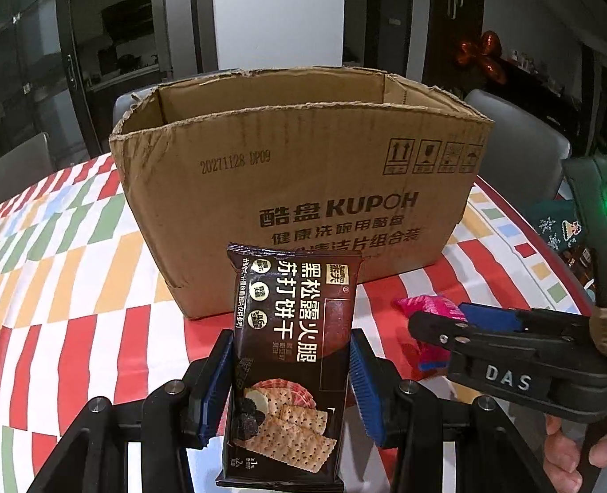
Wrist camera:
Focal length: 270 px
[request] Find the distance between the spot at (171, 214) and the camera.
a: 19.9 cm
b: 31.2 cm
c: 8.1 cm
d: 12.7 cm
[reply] d
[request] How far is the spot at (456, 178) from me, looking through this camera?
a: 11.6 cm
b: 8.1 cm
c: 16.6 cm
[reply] c
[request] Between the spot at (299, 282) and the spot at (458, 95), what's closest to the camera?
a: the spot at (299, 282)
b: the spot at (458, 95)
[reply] a
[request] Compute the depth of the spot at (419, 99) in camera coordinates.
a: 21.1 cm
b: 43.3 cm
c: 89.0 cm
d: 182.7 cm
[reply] a
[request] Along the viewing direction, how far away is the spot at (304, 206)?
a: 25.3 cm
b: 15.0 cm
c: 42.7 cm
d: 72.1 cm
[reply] b
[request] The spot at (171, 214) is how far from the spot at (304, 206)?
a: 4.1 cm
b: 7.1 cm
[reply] b
